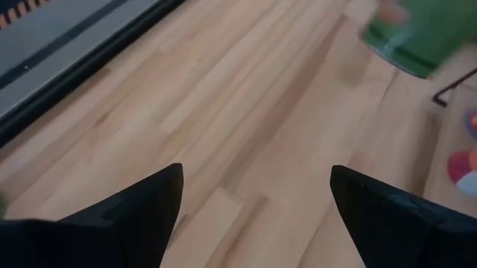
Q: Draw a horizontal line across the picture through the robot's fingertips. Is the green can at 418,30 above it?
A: yes
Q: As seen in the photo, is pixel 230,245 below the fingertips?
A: yes
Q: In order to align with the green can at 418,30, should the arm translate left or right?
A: right
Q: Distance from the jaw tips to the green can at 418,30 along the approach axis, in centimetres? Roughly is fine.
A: 9 centimetres
